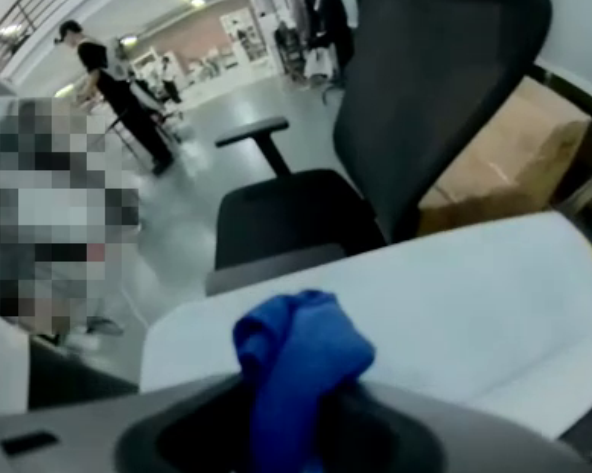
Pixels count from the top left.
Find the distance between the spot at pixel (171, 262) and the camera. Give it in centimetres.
Estimated at 147 cm.
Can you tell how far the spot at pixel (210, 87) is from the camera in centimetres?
Around 402 cm.
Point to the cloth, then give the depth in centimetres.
(296, 364), 9 cm
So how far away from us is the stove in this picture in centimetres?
I don't see any stove in this image.
